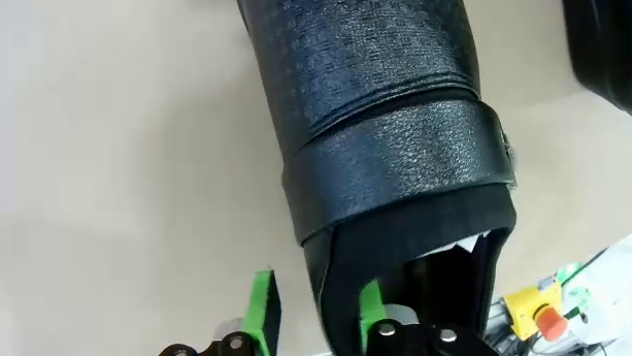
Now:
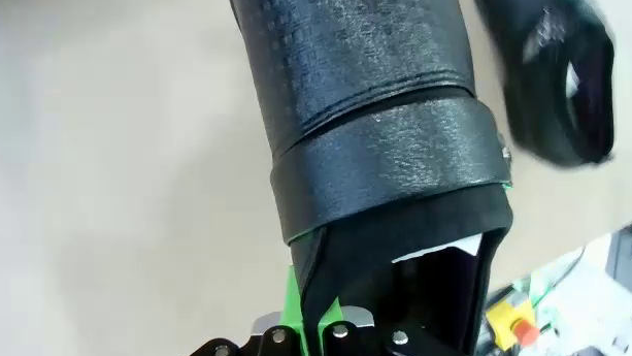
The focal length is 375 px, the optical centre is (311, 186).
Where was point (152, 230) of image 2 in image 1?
[7, 210]
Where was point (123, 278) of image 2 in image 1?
out of view
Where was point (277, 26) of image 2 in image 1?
moved
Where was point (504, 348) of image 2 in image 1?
[522, 337]
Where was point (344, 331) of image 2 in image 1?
on the gripper
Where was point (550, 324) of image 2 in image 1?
[577, 308]
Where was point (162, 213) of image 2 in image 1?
[13, 185]
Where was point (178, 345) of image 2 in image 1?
[81, 355]
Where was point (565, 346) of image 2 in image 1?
[592, 334]
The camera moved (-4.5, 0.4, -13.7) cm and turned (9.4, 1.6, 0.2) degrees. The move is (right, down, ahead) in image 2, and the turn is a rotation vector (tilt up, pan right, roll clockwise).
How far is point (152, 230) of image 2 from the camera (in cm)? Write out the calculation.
Same point in image 1: (7, 210)
Lens distortion: too large to triangulate
Estimated depth ≈ 29.1 cm
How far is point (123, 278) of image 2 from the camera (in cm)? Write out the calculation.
Same point in image 1: out of view, so can't triangulate
Estimated depth ≈ 29.8 cm
